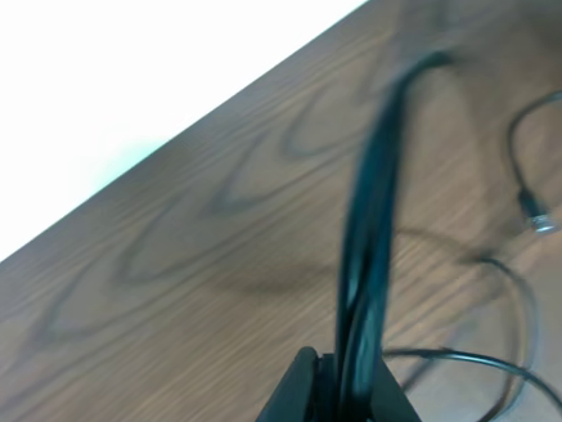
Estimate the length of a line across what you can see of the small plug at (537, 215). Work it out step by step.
Actual size ~ 4.7 cm
Edges: (522, 189), (547, 232)
Apparent size = sqrt((547 - 522)**2 + (232 - 189)**2) = 50 px
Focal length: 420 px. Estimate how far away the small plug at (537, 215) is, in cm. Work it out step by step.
Depth = focal length * actual size / apparent size = 420 * 4.7 / 50 = 39.5 cm
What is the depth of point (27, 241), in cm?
42.4
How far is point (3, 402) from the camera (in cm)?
36.4
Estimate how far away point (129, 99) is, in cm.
38.9
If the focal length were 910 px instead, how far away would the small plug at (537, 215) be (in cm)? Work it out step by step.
Depth = focal length * actual size / apparent size = 910 * 4.7 / 50 = 85.5 cm
